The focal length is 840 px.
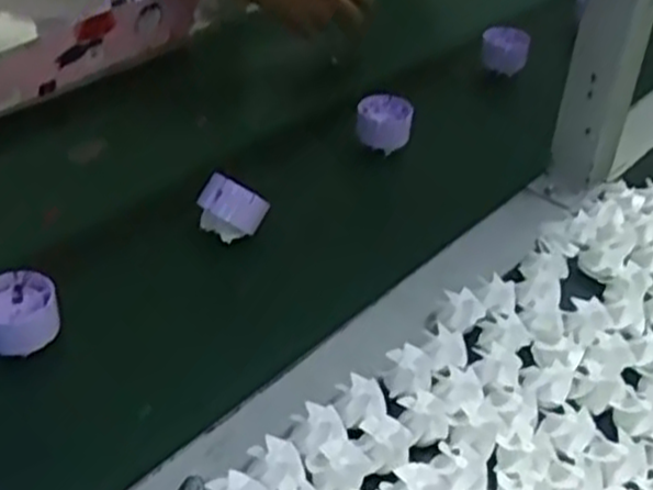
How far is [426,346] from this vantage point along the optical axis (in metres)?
0.510

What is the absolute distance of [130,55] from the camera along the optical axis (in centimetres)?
81.3

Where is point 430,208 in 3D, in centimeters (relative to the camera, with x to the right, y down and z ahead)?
(9.7, -3.4, 78.3)

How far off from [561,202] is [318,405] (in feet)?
0.967

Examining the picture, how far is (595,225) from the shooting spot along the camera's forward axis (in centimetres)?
60.9

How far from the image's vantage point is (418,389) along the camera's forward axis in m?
0.486

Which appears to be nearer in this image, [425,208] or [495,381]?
[495,381]

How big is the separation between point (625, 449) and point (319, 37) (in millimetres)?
561

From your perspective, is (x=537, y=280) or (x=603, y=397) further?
(x=537, y=280)

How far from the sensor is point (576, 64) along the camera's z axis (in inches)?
25.17

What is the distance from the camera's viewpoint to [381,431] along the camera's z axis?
45.7 cm

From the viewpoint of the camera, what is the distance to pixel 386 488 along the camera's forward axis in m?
0.434

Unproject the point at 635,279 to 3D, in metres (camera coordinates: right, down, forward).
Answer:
(0.208, 0.023, 0.558)

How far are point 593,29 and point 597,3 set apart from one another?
0.020 meters

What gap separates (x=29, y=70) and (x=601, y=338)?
52.4 cm

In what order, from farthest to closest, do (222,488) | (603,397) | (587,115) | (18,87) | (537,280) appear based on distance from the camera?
1. (18,87)
2. (587,115)
3. (537,280)
4. (603,397)
5. (222,488)

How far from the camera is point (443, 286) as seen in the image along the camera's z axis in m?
0.578

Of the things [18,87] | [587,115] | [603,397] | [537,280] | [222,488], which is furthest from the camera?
[18,87]

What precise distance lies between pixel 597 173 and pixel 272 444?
1.192ft

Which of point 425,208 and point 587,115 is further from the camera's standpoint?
point 425,208

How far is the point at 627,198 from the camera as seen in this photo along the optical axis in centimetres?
63.9

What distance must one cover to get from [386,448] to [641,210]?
0.315 m

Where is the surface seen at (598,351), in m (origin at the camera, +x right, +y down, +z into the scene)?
(0.167, 0.065, 0.510)
